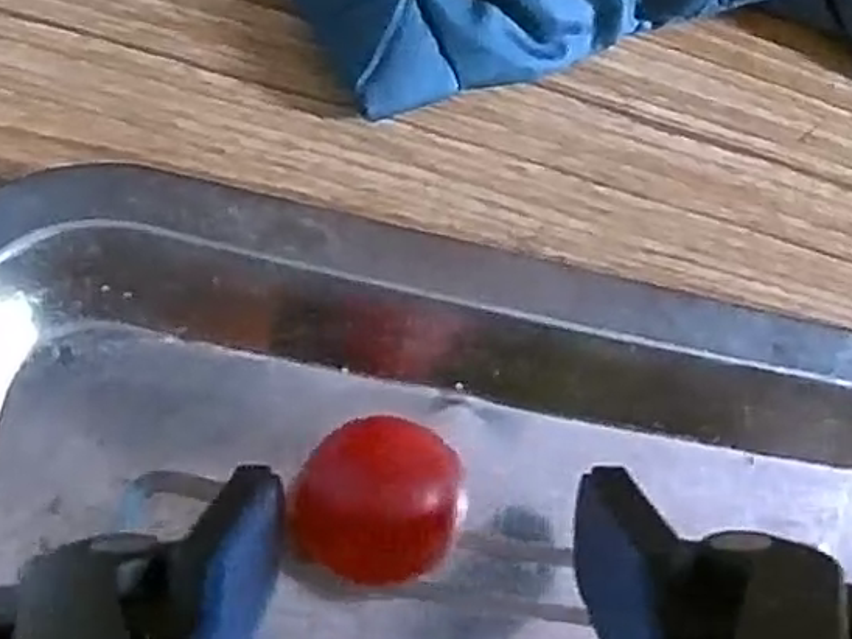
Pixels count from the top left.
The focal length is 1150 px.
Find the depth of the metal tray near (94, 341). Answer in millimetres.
171 mm
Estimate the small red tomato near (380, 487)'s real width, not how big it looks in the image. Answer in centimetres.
2.3 cm
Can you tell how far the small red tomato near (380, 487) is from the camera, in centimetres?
15.5 cm
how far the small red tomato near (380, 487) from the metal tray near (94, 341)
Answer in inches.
2.0 in
